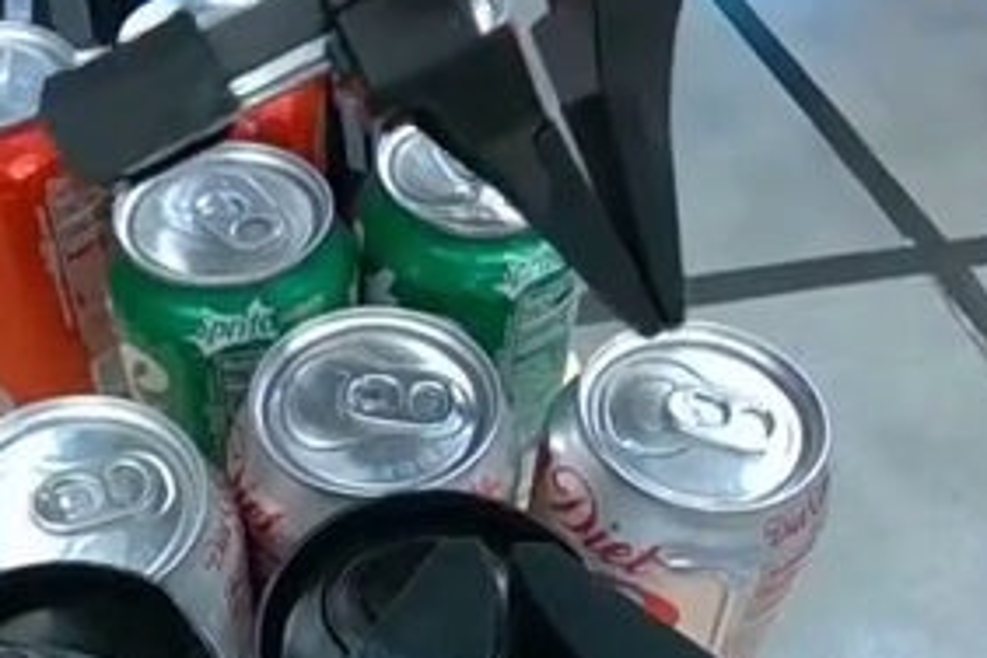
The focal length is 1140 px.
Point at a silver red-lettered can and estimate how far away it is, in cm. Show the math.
Position in the image: (687, 432)
Edges: (555, 402), (816, 538)
Span in pixels = √((816 − 555)² + (538 − 402)²) = 294 px
Real span ≈ 6.2 cm
Distance = focal length × real span / span in pixels = 1140 × 6.2 / 294 = 24.0 cm
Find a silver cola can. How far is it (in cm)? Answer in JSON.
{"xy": [75, 484], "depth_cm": 23.2}
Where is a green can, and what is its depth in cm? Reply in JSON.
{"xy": [236, 253], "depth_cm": 27.4}
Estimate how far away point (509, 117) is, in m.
0.216
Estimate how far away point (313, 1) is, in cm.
21.8
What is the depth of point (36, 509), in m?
0.227
